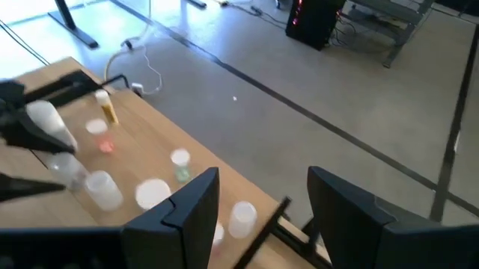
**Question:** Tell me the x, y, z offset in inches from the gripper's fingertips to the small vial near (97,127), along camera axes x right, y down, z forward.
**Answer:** [-9.2, -1.2, 10.1]

